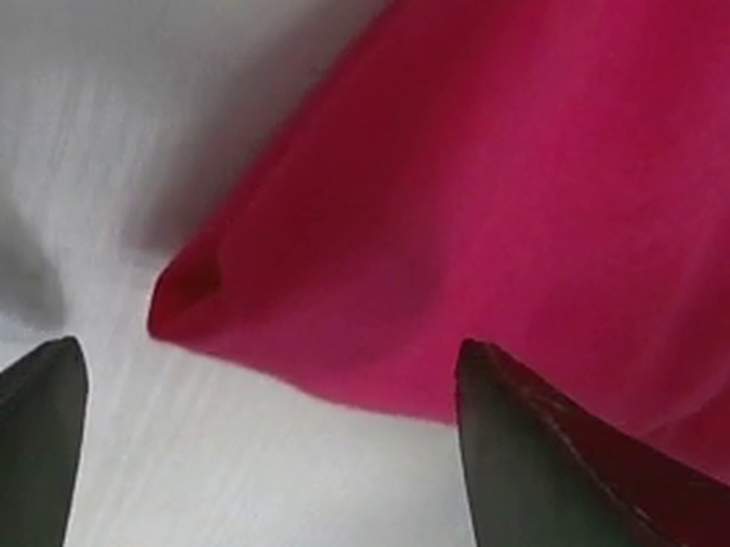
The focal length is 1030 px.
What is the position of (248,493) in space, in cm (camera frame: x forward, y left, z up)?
(19.9, 2.3, -4.3)

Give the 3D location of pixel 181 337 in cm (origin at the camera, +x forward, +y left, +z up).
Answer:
(14.5, 2.7, -0.9)

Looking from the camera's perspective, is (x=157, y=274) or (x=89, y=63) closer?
(x=89, y=63)

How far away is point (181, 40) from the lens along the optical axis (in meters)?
0.116

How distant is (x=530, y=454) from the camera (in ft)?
0.345

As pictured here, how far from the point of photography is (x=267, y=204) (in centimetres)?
13.7

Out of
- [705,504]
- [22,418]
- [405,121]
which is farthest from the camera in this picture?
[405,121]

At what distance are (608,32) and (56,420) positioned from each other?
0.089 metres

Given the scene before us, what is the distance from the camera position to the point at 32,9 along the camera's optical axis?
0.105 metres

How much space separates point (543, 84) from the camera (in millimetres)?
136

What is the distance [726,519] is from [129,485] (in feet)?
0.395

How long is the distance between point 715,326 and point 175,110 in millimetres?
128

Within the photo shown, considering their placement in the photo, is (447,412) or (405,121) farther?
(447,412)

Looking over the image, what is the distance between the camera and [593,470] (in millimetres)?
95

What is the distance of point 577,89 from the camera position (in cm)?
14.5

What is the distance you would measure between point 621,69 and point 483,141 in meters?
0.026

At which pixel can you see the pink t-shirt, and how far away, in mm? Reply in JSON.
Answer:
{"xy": [689, 71], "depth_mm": 150}

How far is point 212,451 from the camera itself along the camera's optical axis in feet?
0.600
